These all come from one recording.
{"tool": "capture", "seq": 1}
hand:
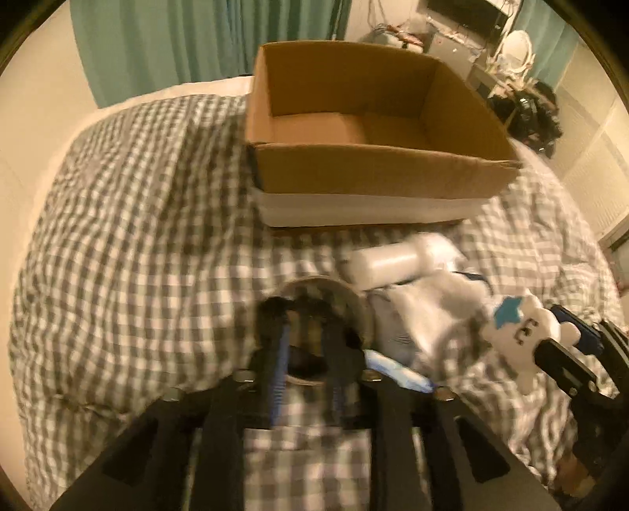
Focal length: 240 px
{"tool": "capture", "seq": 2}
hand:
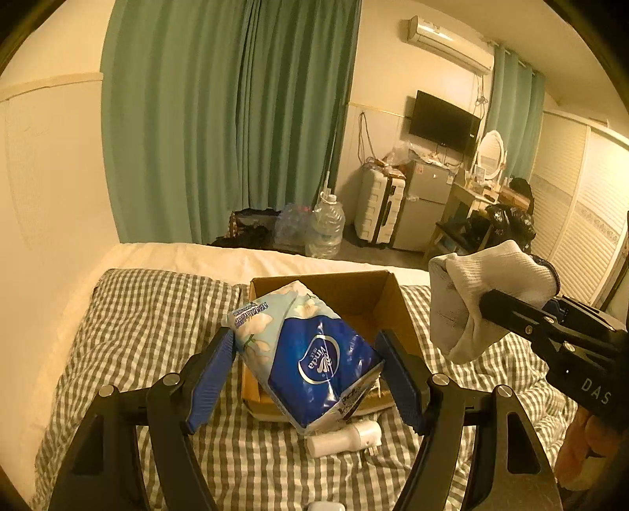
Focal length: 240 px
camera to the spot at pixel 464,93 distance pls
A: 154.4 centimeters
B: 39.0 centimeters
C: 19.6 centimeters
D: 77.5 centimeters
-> A
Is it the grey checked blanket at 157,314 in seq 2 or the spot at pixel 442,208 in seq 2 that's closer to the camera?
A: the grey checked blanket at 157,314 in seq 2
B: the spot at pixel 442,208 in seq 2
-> A
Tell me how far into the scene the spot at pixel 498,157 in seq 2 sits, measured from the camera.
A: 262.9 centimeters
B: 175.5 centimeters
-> B
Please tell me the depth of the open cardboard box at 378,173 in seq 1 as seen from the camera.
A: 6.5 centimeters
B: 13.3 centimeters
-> B
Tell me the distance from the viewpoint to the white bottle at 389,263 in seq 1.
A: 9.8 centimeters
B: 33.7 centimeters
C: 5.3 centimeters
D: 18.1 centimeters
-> D
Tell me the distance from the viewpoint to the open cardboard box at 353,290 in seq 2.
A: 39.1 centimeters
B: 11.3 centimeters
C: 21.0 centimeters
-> A
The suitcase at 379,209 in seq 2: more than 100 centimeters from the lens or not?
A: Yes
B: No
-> A
